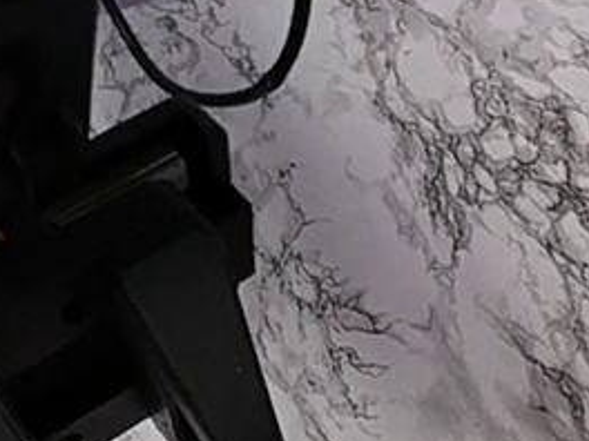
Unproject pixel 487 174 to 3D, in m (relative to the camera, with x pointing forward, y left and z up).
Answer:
(0.517, -0.132, 0.030)

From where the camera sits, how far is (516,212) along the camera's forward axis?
1.624 ft

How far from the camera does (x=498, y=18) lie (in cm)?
62.0

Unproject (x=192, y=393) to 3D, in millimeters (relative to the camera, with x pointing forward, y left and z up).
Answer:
(121, 16, -28)

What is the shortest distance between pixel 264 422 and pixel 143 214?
43 mm

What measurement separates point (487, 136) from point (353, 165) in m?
0.100

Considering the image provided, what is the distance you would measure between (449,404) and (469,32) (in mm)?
325

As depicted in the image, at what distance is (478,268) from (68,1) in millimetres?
426

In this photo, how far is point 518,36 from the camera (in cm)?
60.2

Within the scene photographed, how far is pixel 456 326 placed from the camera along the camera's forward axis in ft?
1.473

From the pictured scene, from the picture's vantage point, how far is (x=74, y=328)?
0.448 feet

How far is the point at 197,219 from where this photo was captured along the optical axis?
13.6 centimetres

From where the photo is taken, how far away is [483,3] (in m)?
0.635

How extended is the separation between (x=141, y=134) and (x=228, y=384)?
55 millimetres

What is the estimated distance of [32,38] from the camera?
0.248 feet

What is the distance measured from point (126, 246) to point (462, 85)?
1.574 feet

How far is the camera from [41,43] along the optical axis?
78 millimetres

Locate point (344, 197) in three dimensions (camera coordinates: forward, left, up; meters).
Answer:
(0.518, -0.034, 0.016)
